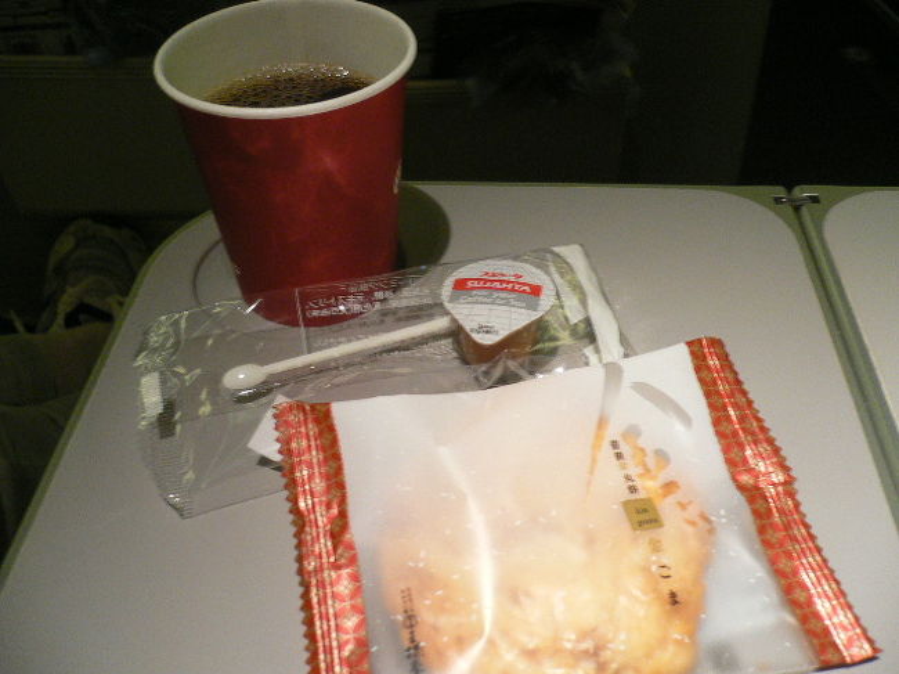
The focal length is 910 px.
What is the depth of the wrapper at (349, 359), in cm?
29.0
